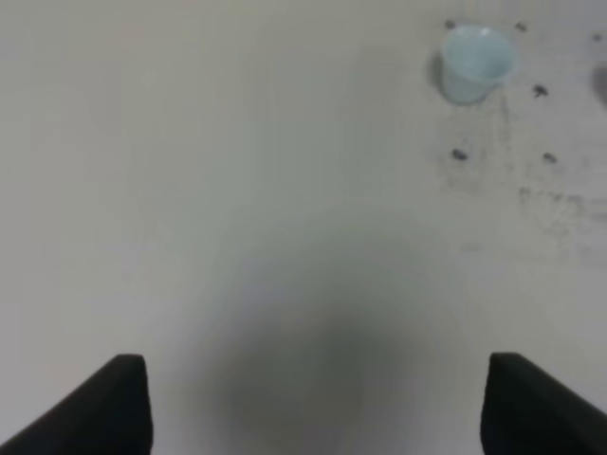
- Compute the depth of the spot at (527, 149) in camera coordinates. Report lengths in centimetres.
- About 44.7 centimeters.
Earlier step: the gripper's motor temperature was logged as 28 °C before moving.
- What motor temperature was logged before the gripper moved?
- 28 °C
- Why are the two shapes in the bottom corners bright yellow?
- They aren't yellow; they're black.
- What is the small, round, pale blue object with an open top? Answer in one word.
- Cup
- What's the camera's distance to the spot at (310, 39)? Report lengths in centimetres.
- About 48.9 centimeters.
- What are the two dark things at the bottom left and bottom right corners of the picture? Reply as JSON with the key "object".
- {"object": "gripper fingers"}
